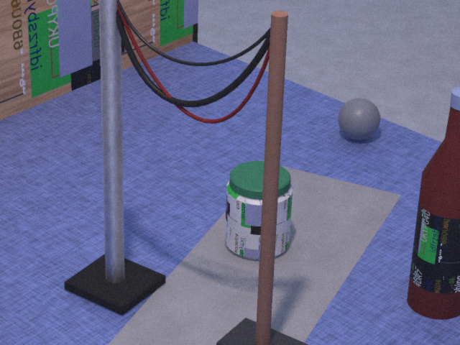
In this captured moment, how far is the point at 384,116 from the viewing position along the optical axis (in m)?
3.996

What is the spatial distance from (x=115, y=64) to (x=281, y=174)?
0.323 metres

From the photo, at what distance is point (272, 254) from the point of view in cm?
145.6

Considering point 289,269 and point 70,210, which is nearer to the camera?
point 289,269

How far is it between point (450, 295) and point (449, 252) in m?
0.064

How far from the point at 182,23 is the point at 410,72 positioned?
2107mm

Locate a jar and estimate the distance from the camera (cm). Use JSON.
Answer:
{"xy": [249, 210], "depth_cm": 166.6}

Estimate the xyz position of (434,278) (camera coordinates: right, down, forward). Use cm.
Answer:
(25.4, 13.2, 157.6)

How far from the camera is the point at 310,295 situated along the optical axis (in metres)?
1.642

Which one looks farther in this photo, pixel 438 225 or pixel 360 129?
pixel 360 129

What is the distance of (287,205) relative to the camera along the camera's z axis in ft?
5.521

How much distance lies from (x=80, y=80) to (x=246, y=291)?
649 millimetres

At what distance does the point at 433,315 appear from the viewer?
160.2 centimetres

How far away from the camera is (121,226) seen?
5.214 ft

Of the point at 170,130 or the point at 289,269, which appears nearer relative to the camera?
the point at 289,269

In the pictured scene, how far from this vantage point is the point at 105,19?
4.744 feet

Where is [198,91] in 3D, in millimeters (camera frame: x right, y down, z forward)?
(-54, -137, 2150)

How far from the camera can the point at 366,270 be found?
5.561 ft
